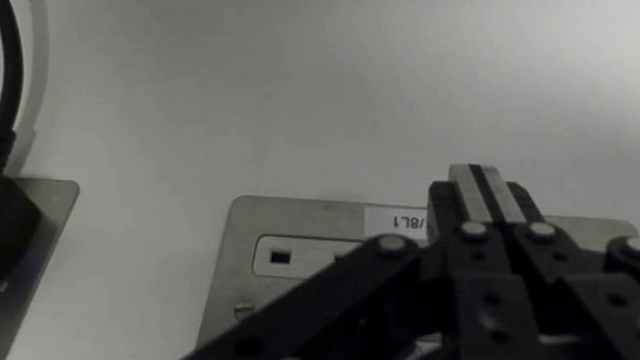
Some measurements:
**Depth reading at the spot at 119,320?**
19.7 centimetres

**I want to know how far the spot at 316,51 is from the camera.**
25.6 centimetres

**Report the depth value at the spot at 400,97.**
23.8 centimetres

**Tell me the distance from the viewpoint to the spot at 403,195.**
21.3 centimetres

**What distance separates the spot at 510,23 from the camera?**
25.7 centimetres

